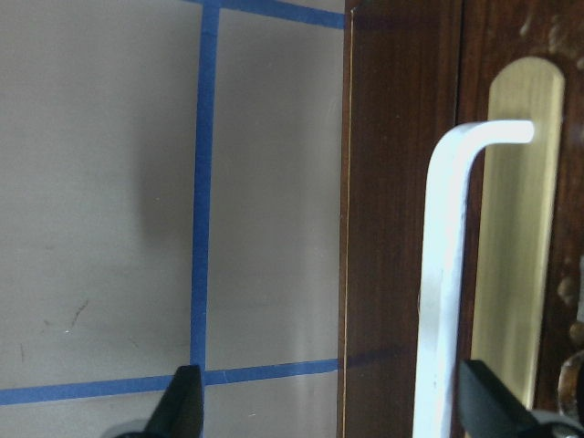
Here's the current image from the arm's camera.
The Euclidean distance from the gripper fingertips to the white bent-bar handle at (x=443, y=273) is 5.7 centimeters.
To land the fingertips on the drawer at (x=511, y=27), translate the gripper 6.5 centimeters to the right, 12.6 centimeters up and 0.4 centimeters forward.
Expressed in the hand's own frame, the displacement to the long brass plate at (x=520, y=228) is 6.6 centimeters to the right, 5.6 centimeters up and 0.6 centimeters back.
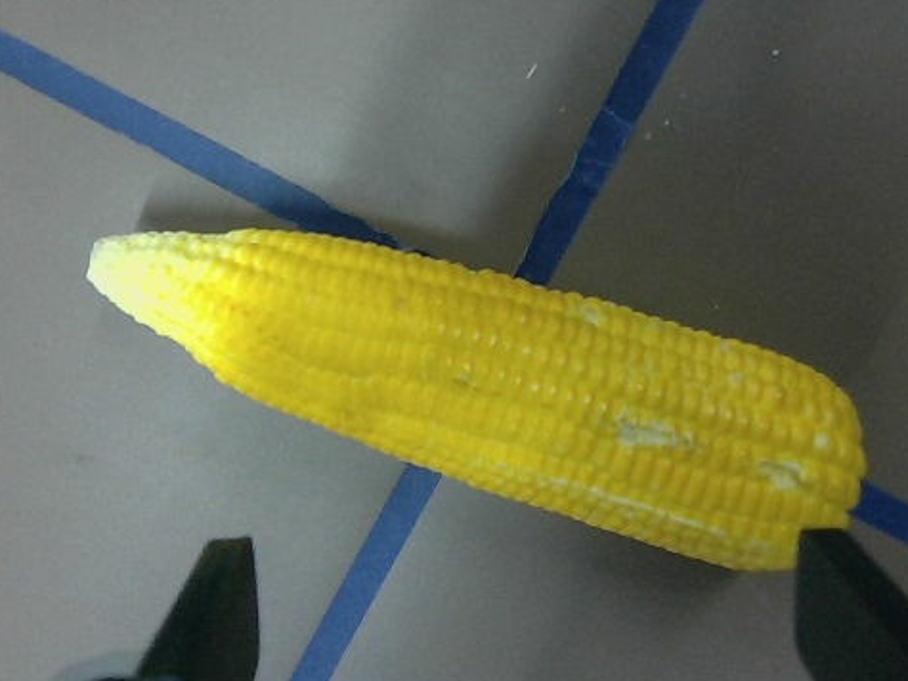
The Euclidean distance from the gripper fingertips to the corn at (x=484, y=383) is 4.0 centimeters.
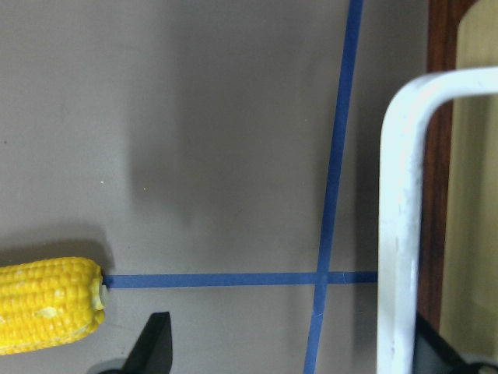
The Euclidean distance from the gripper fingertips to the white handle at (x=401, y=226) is 7.1 centimeters.
